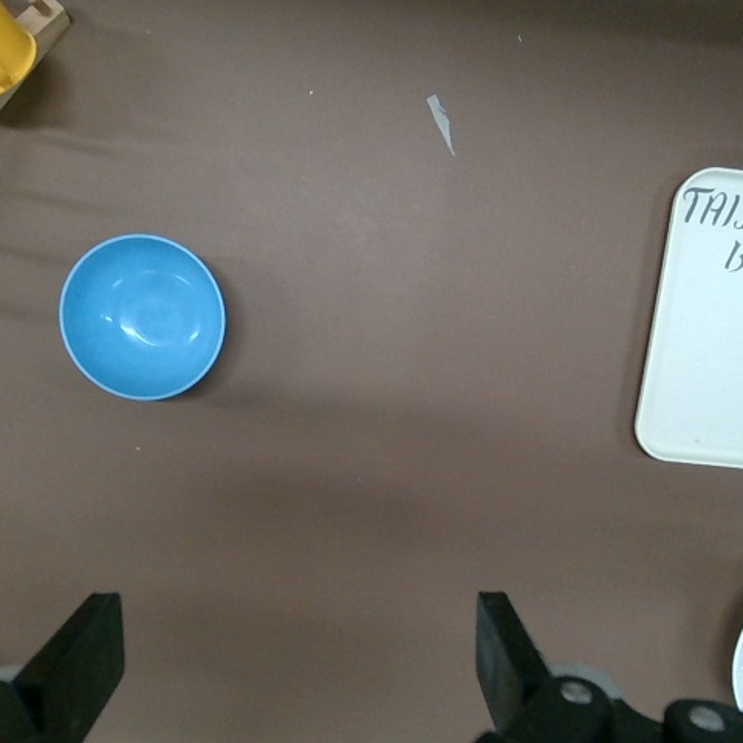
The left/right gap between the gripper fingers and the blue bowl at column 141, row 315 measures 6.5 in to the left.
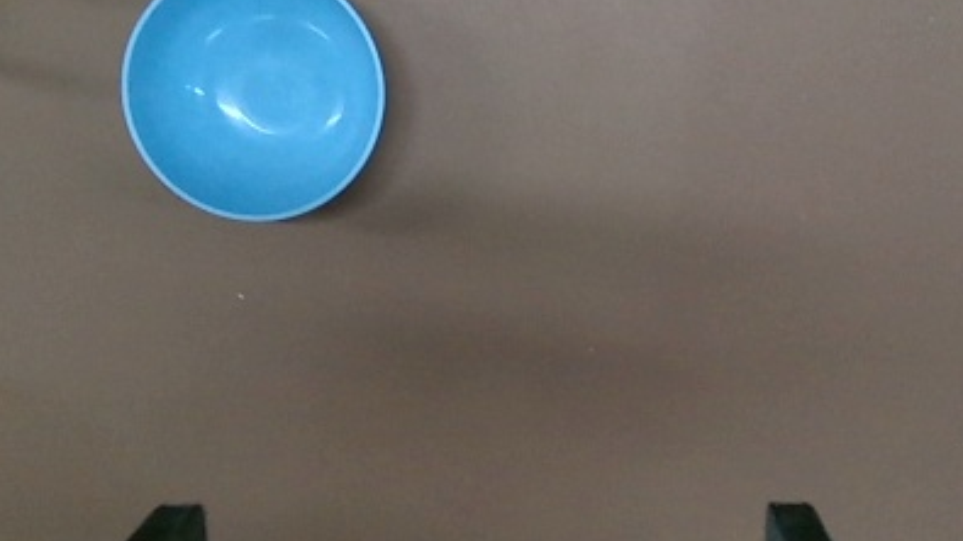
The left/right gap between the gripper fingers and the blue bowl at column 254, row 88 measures 6.1 in to the left.
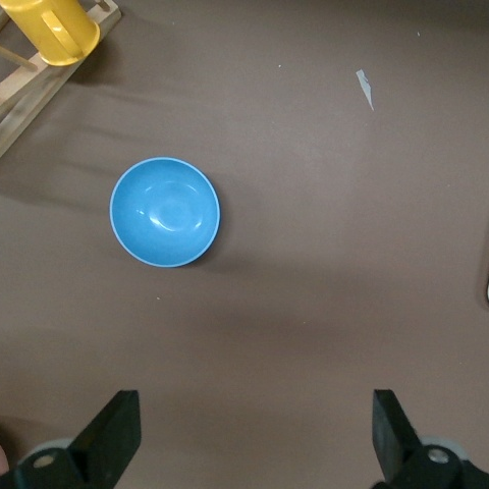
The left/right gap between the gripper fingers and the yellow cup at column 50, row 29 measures 9.1 in to the left.
